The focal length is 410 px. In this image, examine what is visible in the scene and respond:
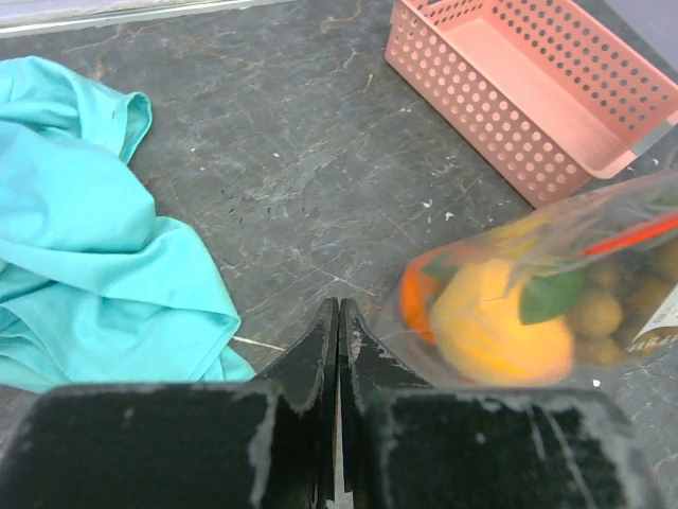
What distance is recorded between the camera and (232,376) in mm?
305

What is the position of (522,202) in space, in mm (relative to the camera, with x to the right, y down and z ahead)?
(191, -56, 445)

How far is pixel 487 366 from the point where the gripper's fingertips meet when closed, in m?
0.130

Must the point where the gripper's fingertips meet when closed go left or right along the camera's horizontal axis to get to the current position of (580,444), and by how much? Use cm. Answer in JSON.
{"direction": "right", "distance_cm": 2.0}

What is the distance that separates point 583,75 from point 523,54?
0.085 m

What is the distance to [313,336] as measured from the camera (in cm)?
10.5

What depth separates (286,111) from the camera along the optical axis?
1.444 ft

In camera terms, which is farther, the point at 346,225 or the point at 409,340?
the point at 346,225

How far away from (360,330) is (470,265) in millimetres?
160

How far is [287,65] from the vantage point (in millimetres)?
472

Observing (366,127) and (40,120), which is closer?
(40,120)

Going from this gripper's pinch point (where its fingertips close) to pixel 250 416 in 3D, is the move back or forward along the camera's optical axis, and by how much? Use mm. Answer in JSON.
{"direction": "back", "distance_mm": 117}

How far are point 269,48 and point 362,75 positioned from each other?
0.113 metres

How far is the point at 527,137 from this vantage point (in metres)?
0.400

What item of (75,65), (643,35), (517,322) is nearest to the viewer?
(517,322)

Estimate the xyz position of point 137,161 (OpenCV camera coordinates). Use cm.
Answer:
(-19.3, -8.5, 38.1)

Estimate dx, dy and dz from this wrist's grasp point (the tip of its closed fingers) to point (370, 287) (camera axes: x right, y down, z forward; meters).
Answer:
(0.024, 0.011, 0.218)

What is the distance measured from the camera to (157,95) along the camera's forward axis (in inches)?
16.47

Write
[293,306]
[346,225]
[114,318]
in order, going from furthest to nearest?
[346,225]
[293,306]
[114,318]

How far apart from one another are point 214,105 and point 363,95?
16.5 cm

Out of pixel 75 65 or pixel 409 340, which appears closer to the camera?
pixel 409 340

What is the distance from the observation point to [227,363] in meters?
0.310

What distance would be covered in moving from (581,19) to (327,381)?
0.583m

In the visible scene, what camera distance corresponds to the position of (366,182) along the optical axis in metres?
0.418

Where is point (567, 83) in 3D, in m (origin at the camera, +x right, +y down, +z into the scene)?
(0.290, -0.222, 0.535)

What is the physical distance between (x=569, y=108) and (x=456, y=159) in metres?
0.200

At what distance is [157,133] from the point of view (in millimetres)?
399
